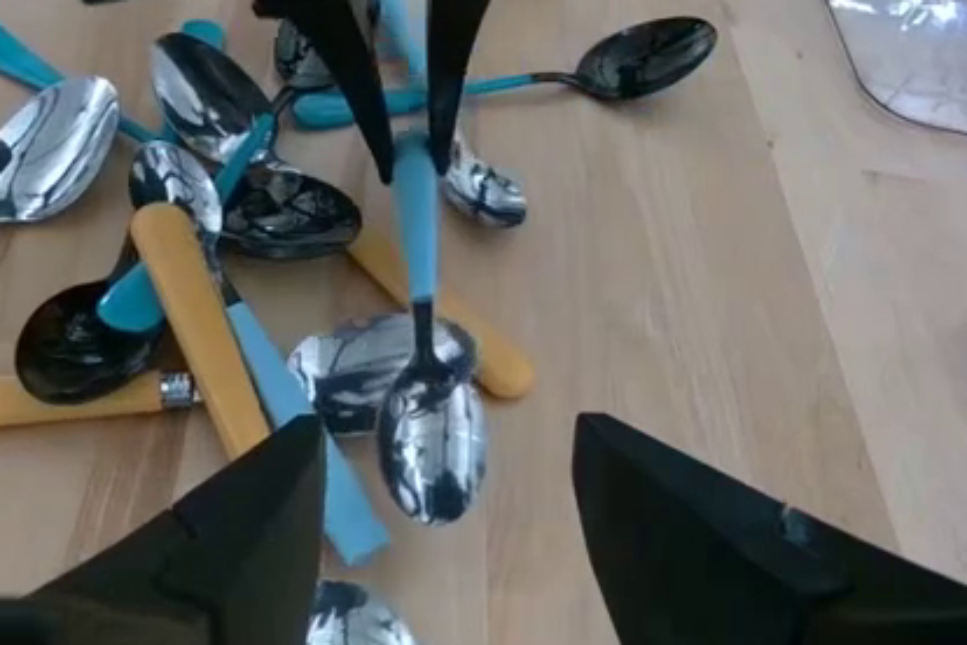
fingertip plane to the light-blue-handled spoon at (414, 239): 13.5 centimeters
